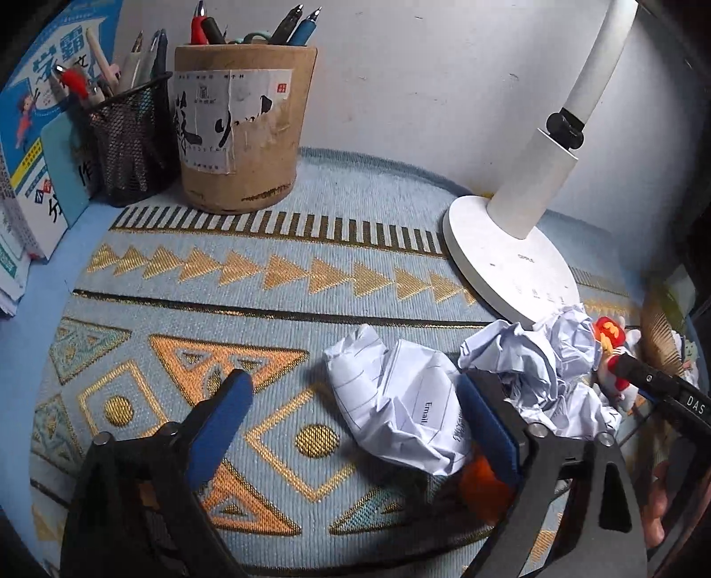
Q: How far away does the spot at pixel [403, 236] sit from the point where this was shot?
A: About 20.4 centimeters.
Q: Tell me if the spot at pixel [285, 109] is beyond 30 centimeters from the camera.
A: No.
Q: Estimate, in the real 3D scene, the distance from the spot at pixel [479, 443] to the spot at pixel [285, 109].
A: About 19.7 centimeters.
Q: Can you estimate how far the spot at pixel [403, 236] is from the spot at pixel [489, 349]?
A: About 11.7 centimeters.
Q: Estimate the true distance between the spot at pixel [338, 383] and the spot at pixel [367, 317].
A: About 5.3 centimeters.
Q: Measure how much further back the spot at pixel [338, 383] is relative to the spot at pixel [479, 443].
A: About 2.8 centimeters.
